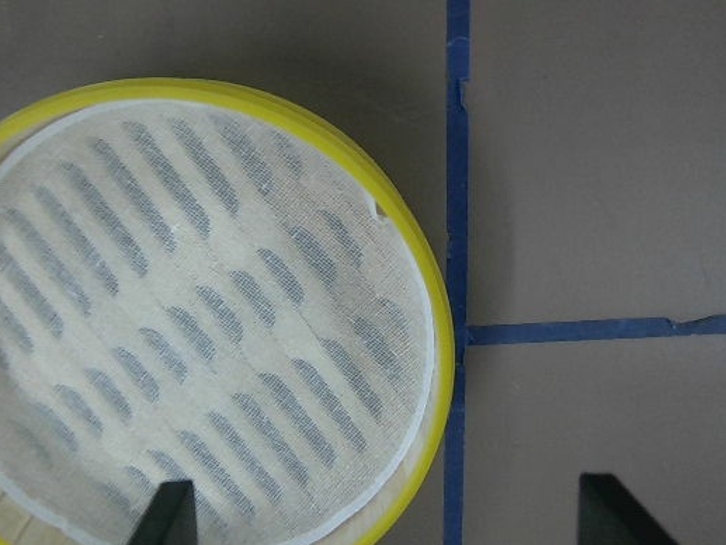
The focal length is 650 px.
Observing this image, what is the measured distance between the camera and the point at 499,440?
334mm

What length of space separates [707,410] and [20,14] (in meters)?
0.372

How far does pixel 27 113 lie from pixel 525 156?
0.206 meters

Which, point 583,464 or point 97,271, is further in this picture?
point 583,464

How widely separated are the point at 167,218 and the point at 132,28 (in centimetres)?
8.3

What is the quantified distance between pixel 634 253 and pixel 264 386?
18.3 centimetres

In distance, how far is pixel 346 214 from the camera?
272mm

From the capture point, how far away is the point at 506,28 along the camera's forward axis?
28.2 centimetres

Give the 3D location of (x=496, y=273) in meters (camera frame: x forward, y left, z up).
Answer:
(0.311, -0.063, 0.000)

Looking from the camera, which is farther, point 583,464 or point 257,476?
point 583,464

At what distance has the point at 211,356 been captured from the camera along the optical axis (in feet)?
0.947

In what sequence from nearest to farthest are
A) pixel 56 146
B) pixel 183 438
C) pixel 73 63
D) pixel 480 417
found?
pixel 56 146, pixel 73 63, pixel 183 438, pixel 480 417

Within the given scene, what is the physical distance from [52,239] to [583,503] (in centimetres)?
22.6

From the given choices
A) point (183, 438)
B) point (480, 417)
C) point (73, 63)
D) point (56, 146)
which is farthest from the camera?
point (480, 417)

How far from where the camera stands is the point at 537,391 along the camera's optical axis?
328mm

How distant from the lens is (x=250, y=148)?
0.859ft

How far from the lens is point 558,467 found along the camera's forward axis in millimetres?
340

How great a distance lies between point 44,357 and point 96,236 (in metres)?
0.061

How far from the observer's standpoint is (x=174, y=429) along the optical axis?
296mm

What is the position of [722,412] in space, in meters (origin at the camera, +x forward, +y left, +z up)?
(0.338, -0.181, -0.070)

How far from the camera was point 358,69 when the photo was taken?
28.3cm

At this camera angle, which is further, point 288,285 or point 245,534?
point 245,534

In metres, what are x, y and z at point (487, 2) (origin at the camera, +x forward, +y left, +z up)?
(0.279, -0.053, 0.116)
